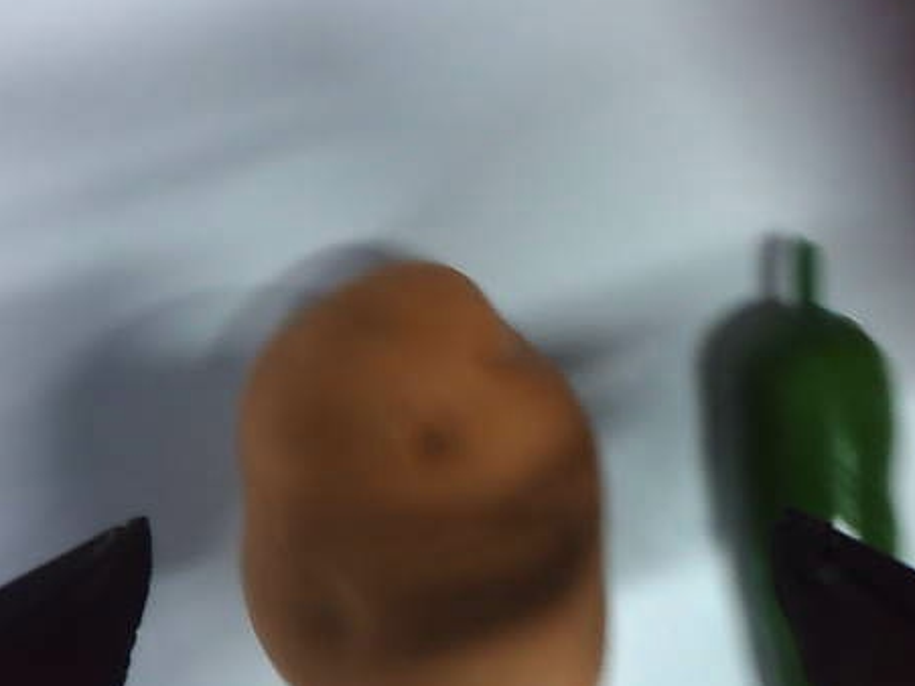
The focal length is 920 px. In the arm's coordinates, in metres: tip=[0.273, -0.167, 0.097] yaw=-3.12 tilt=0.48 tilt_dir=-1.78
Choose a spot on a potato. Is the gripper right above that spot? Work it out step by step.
Potato: at (420, 512)
Spot straight below the gripper: (451, 533)
Gap right in the picture ≈ -0.005 m
Gap up in the picture ≈ 0.003 m
Picture right, in the arm's axes = (cos(yaw), sin(yaw)) = (cos(-3.12), sin(-3.12)) = (-1.000, -0.022)
Picture up, in the arm's axes = (-sin(yaw), cos(yaw)) = (0.022, -1.000)
Move = gap right · picture right + gap up · picture up = -0.005 · (-1.000, -0.022) + 0.003 · (0.022, -1.000) = (0.005, -0.003) m
Target = tip + move = (0.273, -0.167) + (0.005, -0.003) = (0.278, -0.170) m
Distance to move = √(0.005² + (-0.003)²) = 0.006 m
Lined up (within 0.02 m)? 0.006 < 0.02, so yes
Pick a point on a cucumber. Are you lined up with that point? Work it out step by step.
Cucumber: at (824, 457)
Spot straight below the gripper: (451, 533)
Gap right in the picture ≈ 0.081 m
Gap up in the picture ≈ 0.012 m
Picture right, in the arm's axes = (cos(yaw), sin(yaw)) = (cos(-3.12), sin(-3.12)) = (-1.000, -0.022)
Picture up, in the arm's axes = (-sin(yaw), cos(yaw)) = (0.022, -1.000)
Move = gap right · picture right + gap up · picture up = 0.081 · (-1.000, -0.022) + 0.012 · (0.022, -1.000) = (-0.081, -0.014) m
Target = tip + move = (0.273, -0.167) + (-0.081, -0.014) = (0.192, -0.181) m
Distance to move = √((-0.081)² + (-0.014)²) = 0.082 m
Lined up (within 0.02 m)? 0.082 ≥ 0.02, so no
